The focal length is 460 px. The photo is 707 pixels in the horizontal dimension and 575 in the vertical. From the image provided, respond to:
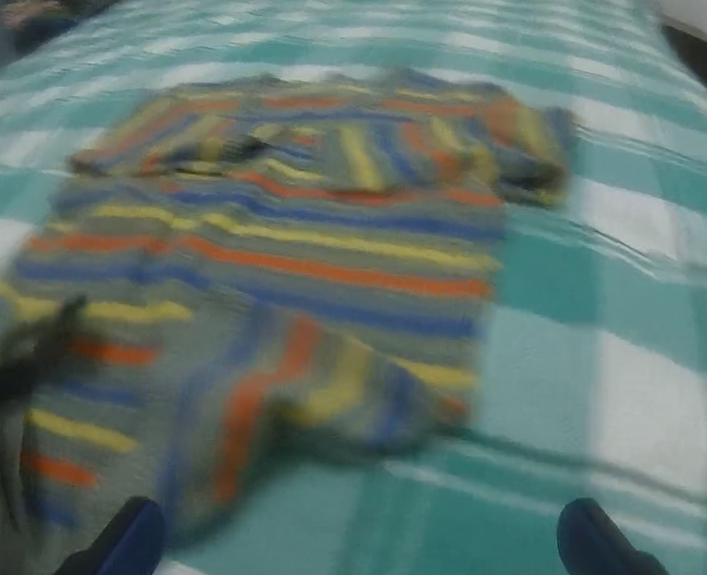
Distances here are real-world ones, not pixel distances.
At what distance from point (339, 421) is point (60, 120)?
0.596 meters

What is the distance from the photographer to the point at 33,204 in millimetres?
365

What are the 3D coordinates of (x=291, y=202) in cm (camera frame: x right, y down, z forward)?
(-4.3, -6.0, 31.4)

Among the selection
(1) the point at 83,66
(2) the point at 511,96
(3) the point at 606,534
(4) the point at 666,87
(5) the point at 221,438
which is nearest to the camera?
(3) the point at 606,534

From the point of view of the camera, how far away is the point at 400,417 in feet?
0.622

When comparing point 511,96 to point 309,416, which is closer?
point 309,416

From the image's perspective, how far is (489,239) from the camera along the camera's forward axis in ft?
0.905

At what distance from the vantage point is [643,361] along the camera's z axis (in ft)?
0.705

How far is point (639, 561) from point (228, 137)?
0.419m

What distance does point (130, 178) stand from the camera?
358 millimetres

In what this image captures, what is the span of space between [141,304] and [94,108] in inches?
17.22

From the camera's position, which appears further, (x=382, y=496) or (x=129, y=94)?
(x=129, y=94)

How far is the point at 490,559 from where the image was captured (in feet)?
0.530

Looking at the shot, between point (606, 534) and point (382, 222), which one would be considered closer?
point (606, 534)

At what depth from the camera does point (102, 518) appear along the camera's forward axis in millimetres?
157

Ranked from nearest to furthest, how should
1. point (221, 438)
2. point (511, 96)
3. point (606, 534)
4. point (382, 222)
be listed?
1. point (606, 534)
2. point (221, 438)
3. point (382, 222)
4. point (511, 96)

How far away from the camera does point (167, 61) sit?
617 millimetres

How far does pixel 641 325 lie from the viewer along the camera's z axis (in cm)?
23.1

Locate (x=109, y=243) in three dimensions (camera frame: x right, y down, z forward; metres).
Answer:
(-0.169, -0.036, 0.288)

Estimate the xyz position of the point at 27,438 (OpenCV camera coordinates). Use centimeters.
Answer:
(-17.6, 7.3, 19.1)

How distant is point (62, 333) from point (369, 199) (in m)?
0.213

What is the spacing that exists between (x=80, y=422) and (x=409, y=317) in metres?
0.181

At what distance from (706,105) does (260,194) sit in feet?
2.002
